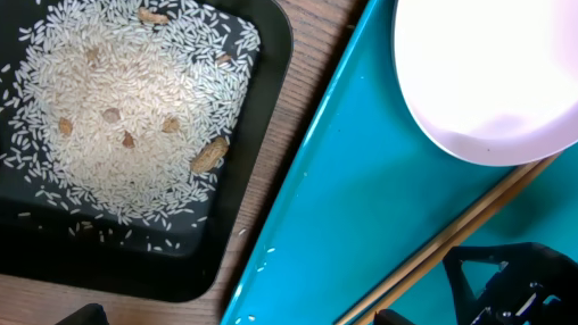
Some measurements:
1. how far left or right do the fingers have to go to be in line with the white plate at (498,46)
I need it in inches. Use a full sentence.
Measured sideways from the fingers, the position of the white plate at (498,46) is 6.7 inches to the right.
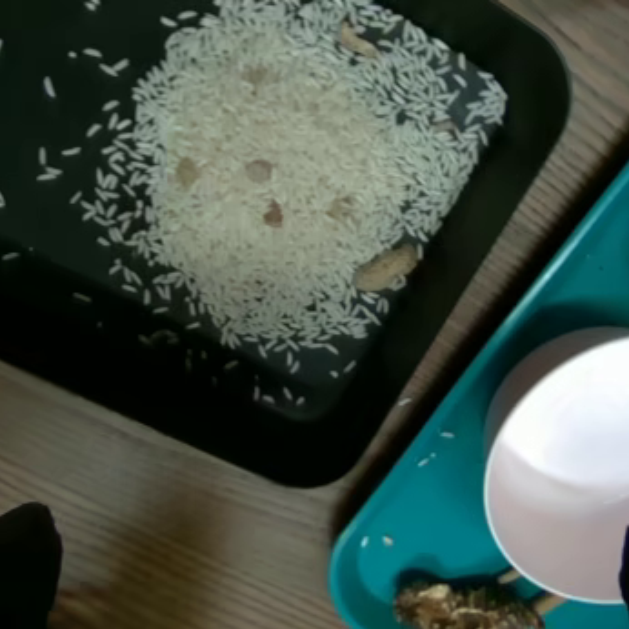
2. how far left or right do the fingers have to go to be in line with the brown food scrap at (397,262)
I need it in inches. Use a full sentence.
Measured sideways from the fingers, the position of the brown food scrap at (397,262) is 0.9 inches to the right.
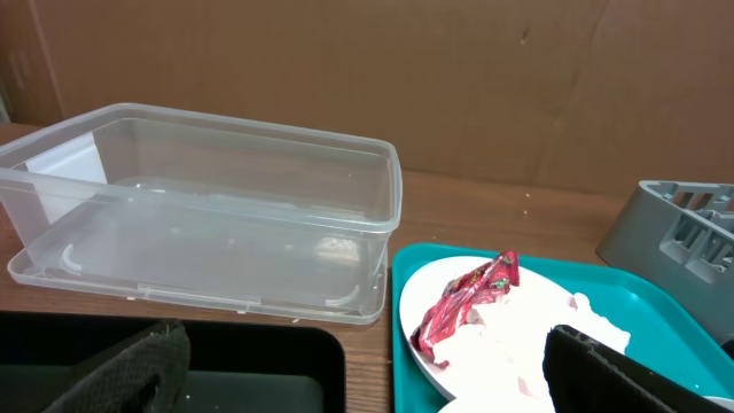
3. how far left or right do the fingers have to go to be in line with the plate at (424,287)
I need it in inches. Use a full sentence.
Measured sideways from the fingers, the position of the plate at (424,287) is 2.1 inches to the right.
